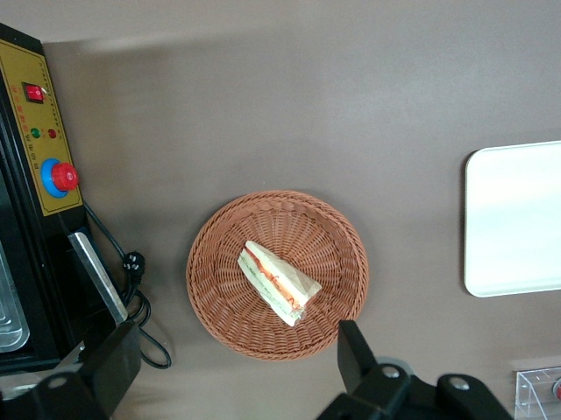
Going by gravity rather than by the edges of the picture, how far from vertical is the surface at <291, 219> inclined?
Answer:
about 87°
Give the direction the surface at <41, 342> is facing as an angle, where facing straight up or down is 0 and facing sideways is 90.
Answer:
about 4°
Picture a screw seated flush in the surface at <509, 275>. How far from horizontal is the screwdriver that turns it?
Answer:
about 89°
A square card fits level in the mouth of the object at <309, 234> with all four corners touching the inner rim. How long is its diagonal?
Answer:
about 27 cm
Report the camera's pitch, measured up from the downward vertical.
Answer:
about 11°
